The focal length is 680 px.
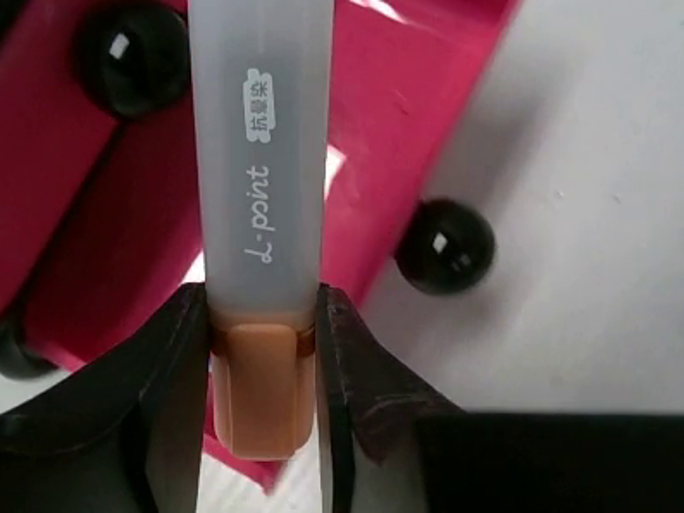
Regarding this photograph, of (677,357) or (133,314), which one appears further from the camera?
(677,357)

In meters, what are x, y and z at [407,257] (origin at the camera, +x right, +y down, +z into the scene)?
(0.019, 0.000, 0.205)

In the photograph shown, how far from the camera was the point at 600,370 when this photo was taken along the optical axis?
27.5cm

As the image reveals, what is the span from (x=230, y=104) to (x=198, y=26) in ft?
0.04

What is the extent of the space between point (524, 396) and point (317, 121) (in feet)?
0.65

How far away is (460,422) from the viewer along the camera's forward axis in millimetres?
35

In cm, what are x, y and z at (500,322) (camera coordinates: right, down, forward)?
(6.4, 2.7, 28.4)

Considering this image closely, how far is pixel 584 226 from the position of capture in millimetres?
285

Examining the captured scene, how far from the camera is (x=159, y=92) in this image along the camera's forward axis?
155mm

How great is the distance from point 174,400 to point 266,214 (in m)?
0.04

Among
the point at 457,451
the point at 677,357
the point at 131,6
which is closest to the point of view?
the point at 457,451

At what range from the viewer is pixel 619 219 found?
0.929 feet

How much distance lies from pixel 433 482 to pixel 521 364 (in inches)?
9.94

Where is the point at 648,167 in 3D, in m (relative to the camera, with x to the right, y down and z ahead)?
(0.125, -0.037, 0.285)

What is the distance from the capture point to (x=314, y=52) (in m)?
0.11

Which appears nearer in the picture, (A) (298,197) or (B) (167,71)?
(A) (298,197)

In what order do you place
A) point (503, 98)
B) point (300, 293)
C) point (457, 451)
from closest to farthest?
point (457, 451)
point (300, 293)
point (503, 98)

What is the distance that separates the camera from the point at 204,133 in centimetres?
11.4

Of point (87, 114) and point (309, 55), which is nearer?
point (309, 55)

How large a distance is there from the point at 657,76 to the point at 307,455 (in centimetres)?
21.6

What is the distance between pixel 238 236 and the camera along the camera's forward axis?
0.405 feet

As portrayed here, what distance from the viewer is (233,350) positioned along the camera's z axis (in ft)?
0.44

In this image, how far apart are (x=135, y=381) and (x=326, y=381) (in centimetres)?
2.6
